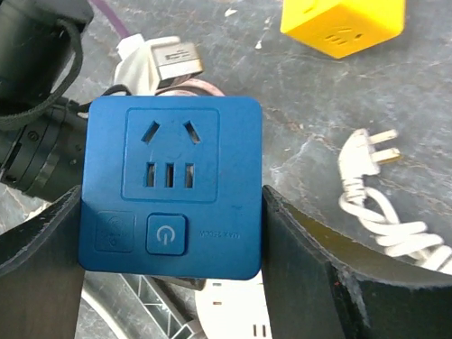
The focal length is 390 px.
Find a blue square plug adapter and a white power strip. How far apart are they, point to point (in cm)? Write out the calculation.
Blue square plug adapter: pixel (172, 159), depth ≈ 12.4 cm
White power strip: pixel (231, 305), depth ≈ 27.3 cm
Gap across the image ≈ 11.3 cm
Depth gap = 27.3 - 12.4 = 14.9 cm
Total distance = √(gap across the image² + depth gap²) = √(11.3² + 14.9²) = 18.7 cm
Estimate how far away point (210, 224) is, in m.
0.121
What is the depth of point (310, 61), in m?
0.326
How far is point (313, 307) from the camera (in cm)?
8.5
